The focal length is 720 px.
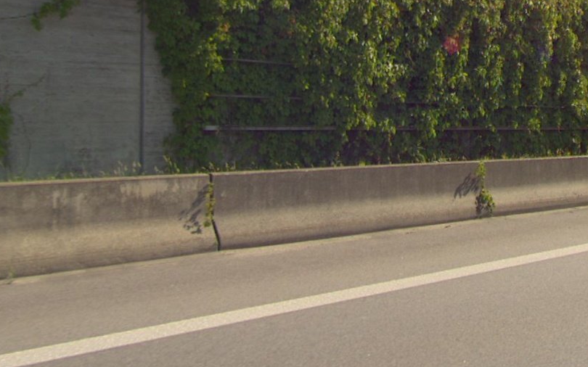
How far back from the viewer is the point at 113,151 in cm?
1008

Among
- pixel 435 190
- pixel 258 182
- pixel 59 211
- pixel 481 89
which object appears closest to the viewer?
pixel 59 211

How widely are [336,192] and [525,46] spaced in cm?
683

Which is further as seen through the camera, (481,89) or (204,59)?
(481,89)

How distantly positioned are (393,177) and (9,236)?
523 centimetres

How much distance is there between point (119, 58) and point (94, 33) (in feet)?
1.52

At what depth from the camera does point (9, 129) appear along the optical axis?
925 cm

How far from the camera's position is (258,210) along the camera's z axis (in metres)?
9.08

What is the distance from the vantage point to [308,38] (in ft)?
36.5

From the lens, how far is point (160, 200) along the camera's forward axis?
8.33 m

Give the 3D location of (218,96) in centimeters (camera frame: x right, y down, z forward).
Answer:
(-110, -124, 1068)

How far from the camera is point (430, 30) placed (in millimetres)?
12706

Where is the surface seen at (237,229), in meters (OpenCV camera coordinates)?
(-0.66, 0.53, 8.81)

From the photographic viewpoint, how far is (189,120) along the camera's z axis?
10.6 meters

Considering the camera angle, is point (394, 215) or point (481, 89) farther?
point (481, 89)

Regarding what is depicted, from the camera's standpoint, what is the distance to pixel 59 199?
7.68 meters

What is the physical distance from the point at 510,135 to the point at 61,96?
9.26 metres

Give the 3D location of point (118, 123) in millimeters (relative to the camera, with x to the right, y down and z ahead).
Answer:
(-2382, -800, 10078)

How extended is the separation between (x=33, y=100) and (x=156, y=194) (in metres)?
2.38

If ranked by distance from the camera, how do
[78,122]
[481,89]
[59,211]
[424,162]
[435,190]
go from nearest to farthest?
[59,211]
[78,122]
[435,190]
[424,162]
[481,89]

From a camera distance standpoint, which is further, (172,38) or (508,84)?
(508,84)

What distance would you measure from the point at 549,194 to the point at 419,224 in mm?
3345

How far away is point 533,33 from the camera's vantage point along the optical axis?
14550mm
